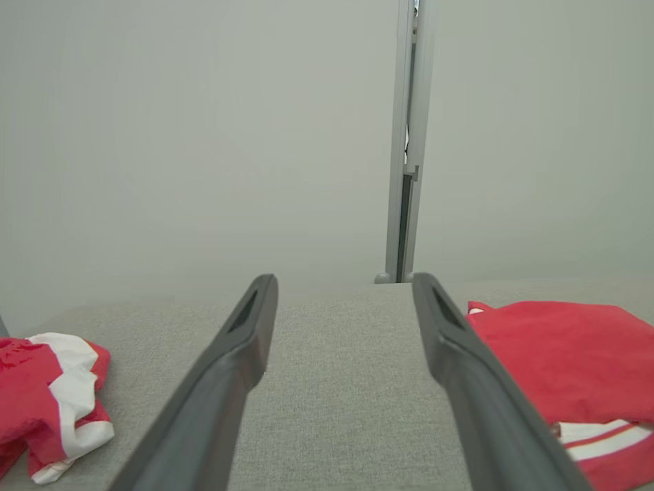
[request] How far away does pixel (552, 320) sit from the point where this was shot?
[reply] about 0.307 m
[request] How far away does pixel (256, 161) sit from the point where this was shot?
[reply] about 0.751 m
[request] How far away does pixel (340, 435) sit from the point where this was shot?
[reply] about 0.249 m
